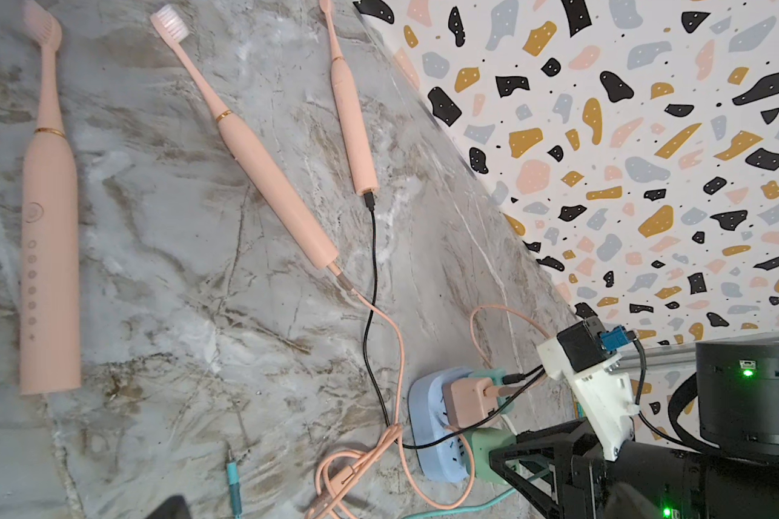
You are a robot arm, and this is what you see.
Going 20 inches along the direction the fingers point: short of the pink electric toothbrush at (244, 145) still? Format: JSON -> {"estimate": false}
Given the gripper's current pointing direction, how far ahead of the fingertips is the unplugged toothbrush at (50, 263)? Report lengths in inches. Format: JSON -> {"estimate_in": 5.2}
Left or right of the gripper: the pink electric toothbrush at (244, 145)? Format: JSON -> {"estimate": "left"}
